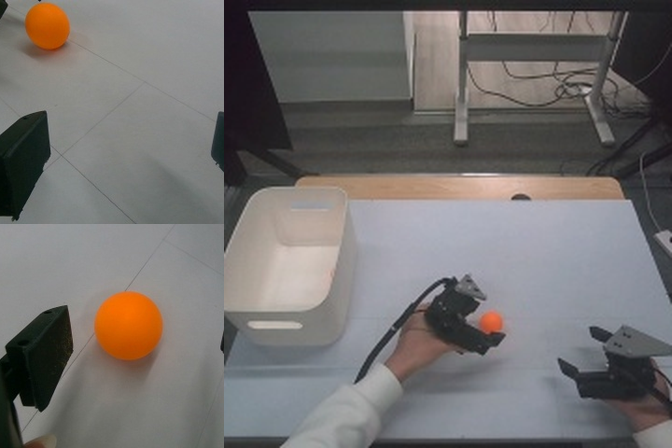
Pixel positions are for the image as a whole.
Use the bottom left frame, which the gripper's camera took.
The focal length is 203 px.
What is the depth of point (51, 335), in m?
0.083
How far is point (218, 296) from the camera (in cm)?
17.0
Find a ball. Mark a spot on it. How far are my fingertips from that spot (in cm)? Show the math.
Where the fingertips would meet: at (143, 327), depth ~ 10.8 cm
Ball: at (129, 325), depth ~ 10.3 cm
Forward = object depth - fingertip depth = 10.3 - 10.8 = -0.5 cm
Right of the fingertips ~ -0.7 cm
Down from the fingertips ~ -0.1 cm
Total distance = sqrt(forward**2 + right**2 + down**2) = sqrt((-0.5)**2 + (-0.7)**2 + (-0.1)**2) = 0.9 cm
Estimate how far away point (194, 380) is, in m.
0.138
